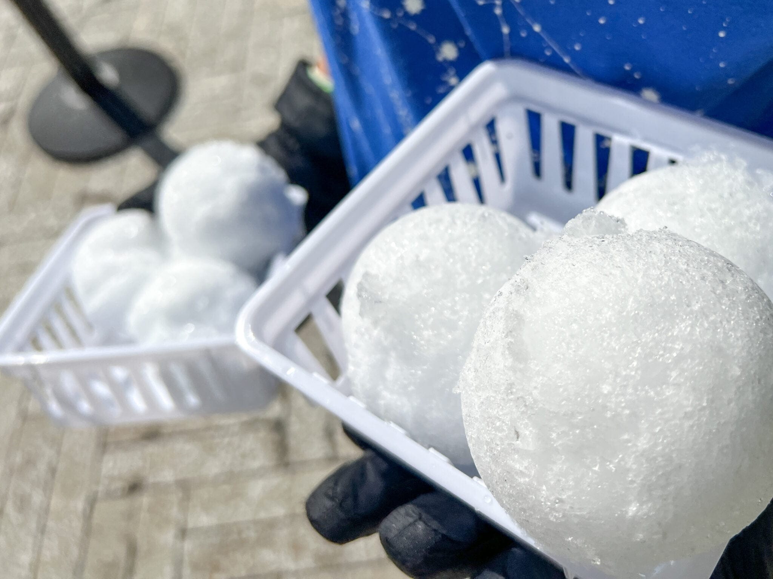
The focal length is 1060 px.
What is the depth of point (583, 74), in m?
1.251
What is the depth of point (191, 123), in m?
2.288
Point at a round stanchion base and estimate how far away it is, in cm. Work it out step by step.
Location: (87, 121)
Opposite edges: (35, 141), (172, 69)
Size in the image = sqrt((172 - 35)^2 + (141 - 69)^2) = 155 px
True size ≈ 34.0 cm
Depth = focal length * true size / size in the image = 1060 * 34.0 / 155 = 232.5 cm
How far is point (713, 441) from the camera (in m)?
0.909
